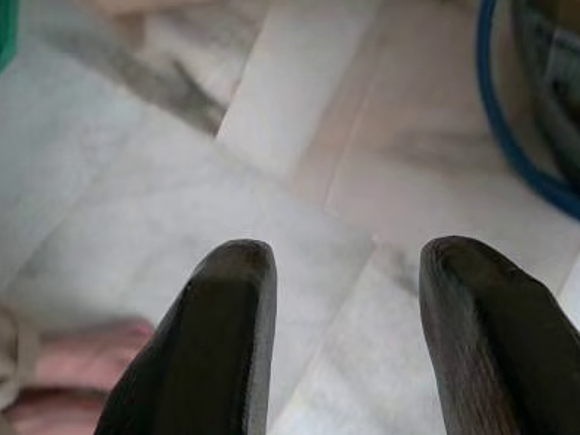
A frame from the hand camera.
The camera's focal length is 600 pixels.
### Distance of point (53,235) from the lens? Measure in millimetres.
about 746 mm

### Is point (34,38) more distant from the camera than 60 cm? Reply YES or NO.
YES

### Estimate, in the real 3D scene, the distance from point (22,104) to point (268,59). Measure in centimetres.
about 34.6 cm

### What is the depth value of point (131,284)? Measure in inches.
about 27.7 in

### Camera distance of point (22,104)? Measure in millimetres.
about 794 mm

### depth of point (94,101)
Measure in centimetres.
about 75.0 cm

